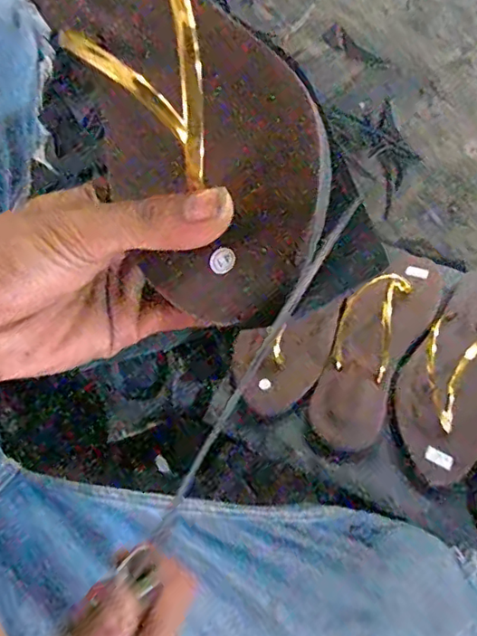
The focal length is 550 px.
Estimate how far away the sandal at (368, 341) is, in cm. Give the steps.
Opposite edges: (414, 257), (326, 446)
Physical size ~ 22.3 cm
Size in the image = sqrt((414 - 326)**2 + (446 - 257)**2) = 208 px
Distance = focal length * physical size / size in the image = 550 * 22.3 / 208 = 59.0 cm
